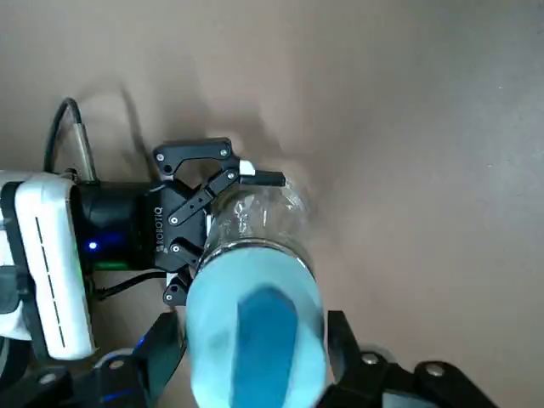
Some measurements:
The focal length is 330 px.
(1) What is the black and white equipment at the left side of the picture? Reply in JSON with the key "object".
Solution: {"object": "robot arm with a gripper"}
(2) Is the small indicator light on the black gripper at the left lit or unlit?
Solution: Lit, glowing blue
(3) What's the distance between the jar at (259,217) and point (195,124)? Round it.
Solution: 14 cm
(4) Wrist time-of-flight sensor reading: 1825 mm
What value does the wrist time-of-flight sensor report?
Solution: The wrist time-of-flight sensor reports 1825 mm.
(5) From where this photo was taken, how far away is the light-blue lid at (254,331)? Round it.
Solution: 11 cm
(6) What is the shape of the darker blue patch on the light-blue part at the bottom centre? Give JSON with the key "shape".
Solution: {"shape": "elongated with a rounded top"}
